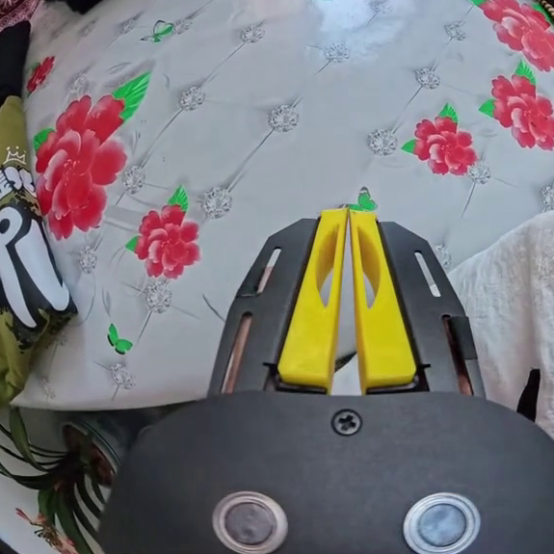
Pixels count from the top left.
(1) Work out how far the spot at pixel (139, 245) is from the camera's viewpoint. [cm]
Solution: In this image, the depth of the spot at pixel (139, 245) is roughly 31.0cm.
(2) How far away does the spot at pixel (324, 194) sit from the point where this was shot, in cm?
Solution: The spot at pixel (324, 194) lies at roughly 27.0cm from the camera.
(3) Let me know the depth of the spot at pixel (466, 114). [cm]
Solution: The range from the camera to the spot at pixel (466, 114) is 22.8cm.
